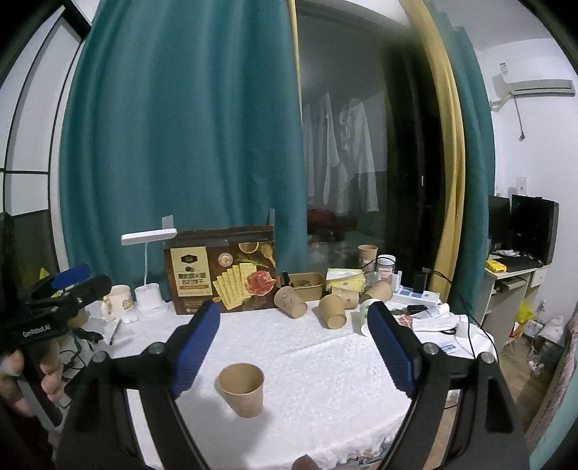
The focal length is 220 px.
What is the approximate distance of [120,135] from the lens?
520 millimetres

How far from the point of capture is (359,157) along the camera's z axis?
1.206 metres

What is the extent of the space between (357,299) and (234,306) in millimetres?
372

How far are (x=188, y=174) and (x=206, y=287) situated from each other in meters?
0.359

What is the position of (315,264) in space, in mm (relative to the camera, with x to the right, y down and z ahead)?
(127, 125, 1194)

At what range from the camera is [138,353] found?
15.71 inches

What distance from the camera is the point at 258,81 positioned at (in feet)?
1.923

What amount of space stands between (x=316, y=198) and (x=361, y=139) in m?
0.467

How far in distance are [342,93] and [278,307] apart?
1148 millimetres

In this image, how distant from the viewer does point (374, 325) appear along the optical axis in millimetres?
100

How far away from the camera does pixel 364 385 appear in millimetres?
348

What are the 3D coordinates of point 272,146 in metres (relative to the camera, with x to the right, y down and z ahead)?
(-0.062, -0.298, 0.647)

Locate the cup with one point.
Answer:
(241, 390)

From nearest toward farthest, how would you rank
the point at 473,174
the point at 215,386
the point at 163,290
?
the point at 215,386 < the point at 163,290 < the point at 473,174

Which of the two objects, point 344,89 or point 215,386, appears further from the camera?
point 344,89

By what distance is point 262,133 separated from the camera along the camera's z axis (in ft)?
2.106

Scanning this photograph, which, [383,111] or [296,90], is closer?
[296,90]

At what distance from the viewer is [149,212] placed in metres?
0.624
